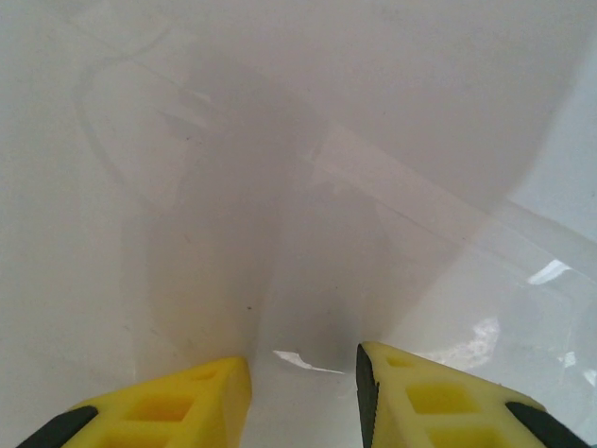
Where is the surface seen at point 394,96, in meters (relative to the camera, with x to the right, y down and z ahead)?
(0.021, -0.027, 0.080)

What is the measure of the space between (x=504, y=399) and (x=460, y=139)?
0.054 metres

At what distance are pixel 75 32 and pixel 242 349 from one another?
0.075m

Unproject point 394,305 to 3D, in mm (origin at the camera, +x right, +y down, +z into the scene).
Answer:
(24, 20, 93)

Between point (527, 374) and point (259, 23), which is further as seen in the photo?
point (527, 374)

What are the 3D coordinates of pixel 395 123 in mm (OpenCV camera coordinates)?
(21, -22, 82)

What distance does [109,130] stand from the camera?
7.4 centimetres

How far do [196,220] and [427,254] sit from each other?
0.055 meters

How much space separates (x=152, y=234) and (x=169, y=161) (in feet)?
0.054

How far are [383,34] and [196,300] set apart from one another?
7.1cm

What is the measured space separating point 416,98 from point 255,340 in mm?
67

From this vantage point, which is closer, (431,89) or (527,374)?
(431,89)

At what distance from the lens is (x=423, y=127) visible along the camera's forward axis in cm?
8.3

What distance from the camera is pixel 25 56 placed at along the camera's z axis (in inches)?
2.70

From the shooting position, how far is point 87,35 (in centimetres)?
6.9

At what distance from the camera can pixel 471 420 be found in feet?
0.191

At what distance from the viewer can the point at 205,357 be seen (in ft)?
0.294

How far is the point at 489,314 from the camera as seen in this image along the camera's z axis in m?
0.098

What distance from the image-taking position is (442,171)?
0.086 meters

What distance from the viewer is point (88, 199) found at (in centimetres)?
7.7
